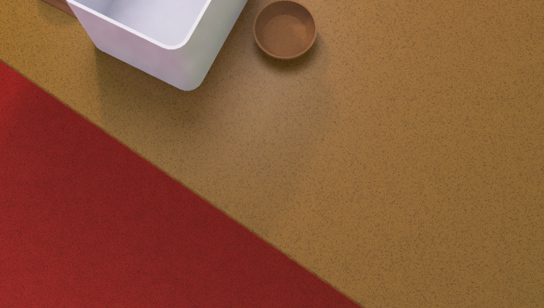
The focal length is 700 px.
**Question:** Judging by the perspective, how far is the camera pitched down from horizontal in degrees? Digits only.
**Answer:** 77

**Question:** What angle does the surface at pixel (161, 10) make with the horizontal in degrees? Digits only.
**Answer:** 0

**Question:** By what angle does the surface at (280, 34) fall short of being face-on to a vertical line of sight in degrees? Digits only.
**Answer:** 0

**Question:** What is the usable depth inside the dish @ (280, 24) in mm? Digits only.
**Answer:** 27

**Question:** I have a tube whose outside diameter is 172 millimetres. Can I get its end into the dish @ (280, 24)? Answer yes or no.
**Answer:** no

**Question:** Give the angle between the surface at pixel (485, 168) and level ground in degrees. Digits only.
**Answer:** 0

